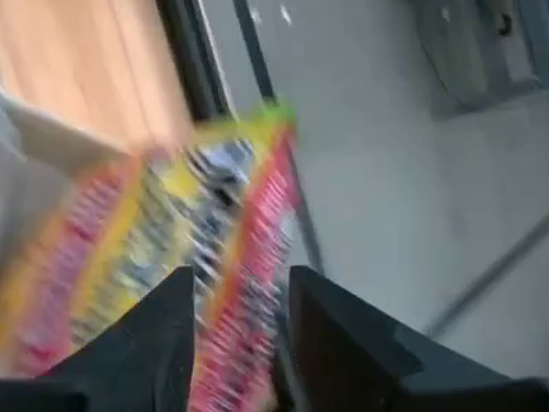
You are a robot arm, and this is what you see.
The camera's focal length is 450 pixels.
Measured from the camera, pixel (354, 340) is 0.07 m away.
Pixel (439, 376) appears at a camera distance of 0.06 m.
The camera is separated from pixel (439, 20) by 2.49 m.
Out of pixel (288, 71) and pixel (46, 13), closest to the camera is pixel (46, 13).
The distance of pixel (516, 87) from pixel (439, 376) is about 2.83 m.
From where the picture was taken, pixel (516, 87) is about 2.54 m away.
